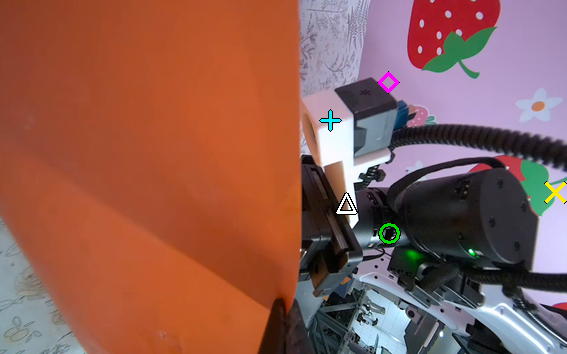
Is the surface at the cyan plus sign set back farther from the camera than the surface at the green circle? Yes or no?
No.

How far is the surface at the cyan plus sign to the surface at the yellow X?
Approximately 64.6 cm.

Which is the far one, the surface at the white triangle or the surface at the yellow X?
The surface at the yellow X.

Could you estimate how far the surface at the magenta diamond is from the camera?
Approximately 58.8 cm.

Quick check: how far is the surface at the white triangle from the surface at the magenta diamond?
Approximately 54.9 cm.

